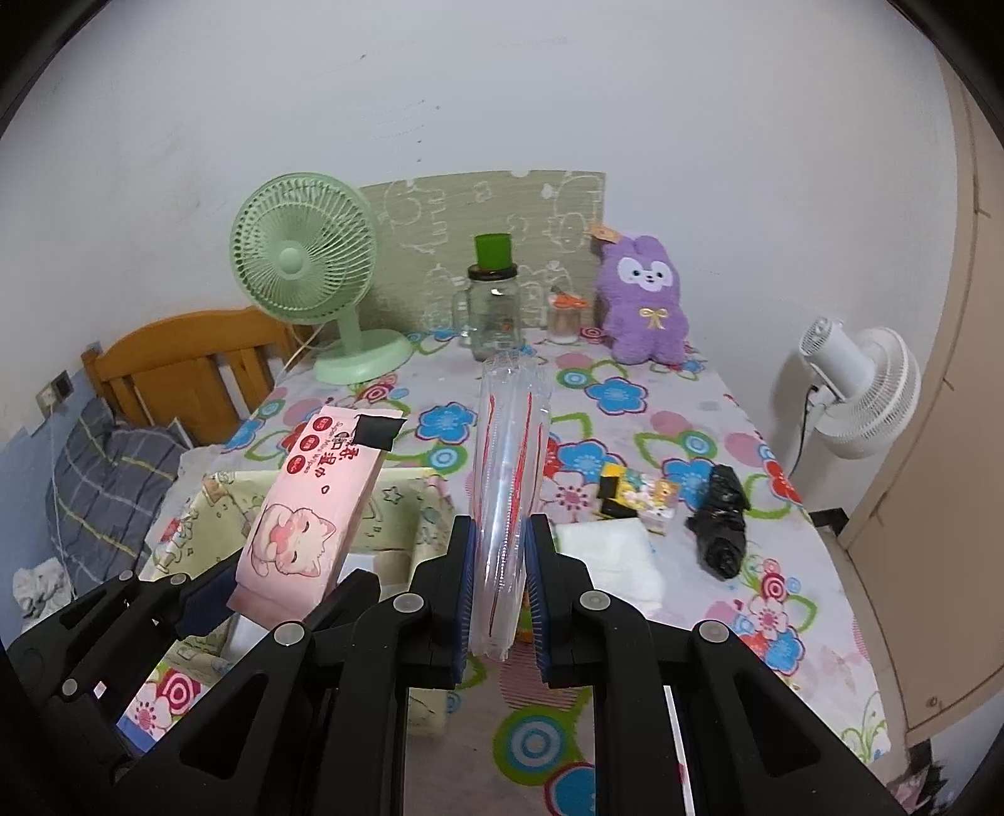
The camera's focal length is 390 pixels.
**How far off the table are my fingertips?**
15.8 centimetres

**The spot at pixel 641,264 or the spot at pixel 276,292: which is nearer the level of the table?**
The spot at pixel 641,264

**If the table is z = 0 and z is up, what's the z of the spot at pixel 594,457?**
0.0 centimetres

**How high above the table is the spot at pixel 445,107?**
40.7 centimetres

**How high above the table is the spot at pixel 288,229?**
25.0 centimetres

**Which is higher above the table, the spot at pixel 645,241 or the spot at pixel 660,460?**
The spot at pixel 645,241

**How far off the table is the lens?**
26.5 centimetres

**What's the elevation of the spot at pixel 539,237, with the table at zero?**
16.4 centimetres

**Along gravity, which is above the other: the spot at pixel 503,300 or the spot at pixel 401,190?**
The spot at pixel 401,190

